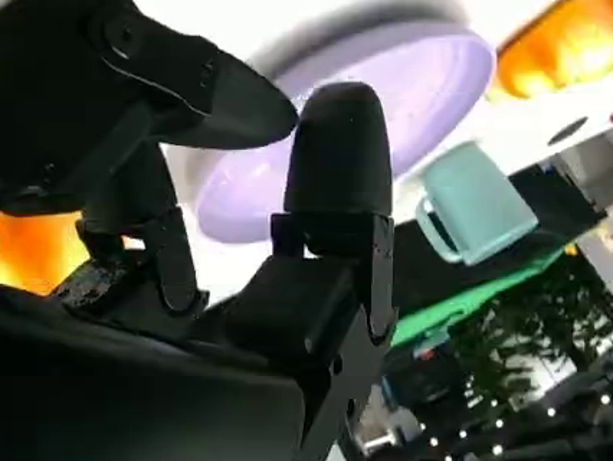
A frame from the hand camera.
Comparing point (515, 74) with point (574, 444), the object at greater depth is point (574, 444).
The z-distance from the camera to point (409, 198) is 1.9 ft.
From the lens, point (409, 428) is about 12.8 ft away.
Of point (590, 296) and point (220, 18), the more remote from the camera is point (590, 296).
